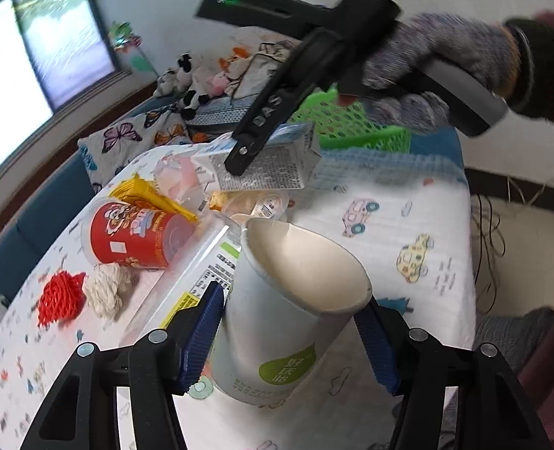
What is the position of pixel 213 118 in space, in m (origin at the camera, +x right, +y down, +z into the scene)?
(-0.333, -0.550, 1.240)

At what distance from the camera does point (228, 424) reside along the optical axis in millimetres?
139

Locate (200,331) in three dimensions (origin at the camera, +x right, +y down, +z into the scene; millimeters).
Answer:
(-27, 38, 85)

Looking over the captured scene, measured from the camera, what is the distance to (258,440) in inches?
4.98

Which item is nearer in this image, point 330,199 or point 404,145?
point 330,199

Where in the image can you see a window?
[10, 59]

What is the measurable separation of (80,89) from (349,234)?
2.269m

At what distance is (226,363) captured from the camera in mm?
109

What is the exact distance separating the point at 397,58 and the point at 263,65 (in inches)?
43.72

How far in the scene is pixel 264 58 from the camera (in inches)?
38.96

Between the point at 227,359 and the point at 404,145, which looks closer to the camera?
the point at 227,359

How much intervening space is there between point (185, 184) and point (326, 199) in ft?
0.551

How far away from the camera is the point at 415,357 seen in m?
0.065

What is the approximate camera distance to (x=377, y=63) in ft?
0.393

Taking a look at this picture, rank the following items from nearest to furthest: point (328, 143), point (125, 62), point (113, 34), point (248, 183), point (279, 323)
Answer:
point (279, 323) < point (248, 183) < point (328, 143) < point (113, 34) < point (125, 62)

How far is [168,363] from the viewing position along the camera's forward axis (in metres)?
0.067

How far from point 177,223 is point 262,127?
149 mm

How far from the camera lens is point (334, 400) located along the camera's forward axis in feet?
0.443
